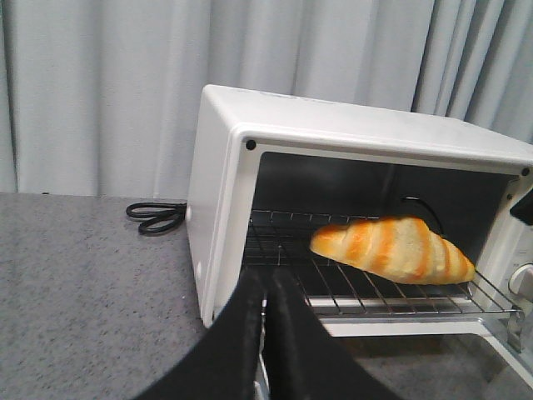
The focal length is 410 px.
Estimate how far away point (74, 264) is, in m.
0.450
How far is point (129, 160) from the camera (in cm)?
61.9
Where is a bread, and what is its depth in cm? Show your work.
Position in the image: (393, 247)
Endpoints: (311, 250), (459, 250)
Size in pixels = 459 - 311 = 148 px
Actual size: about 13.7 cm
Distance = focal length * actual size / size in pixels = 410 * 13.7 / 148 = 38.0 cm
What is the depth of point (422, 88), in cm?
73.0
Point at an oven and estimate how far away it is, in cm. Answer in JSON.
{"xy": [287, 166], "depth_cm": 55.4}
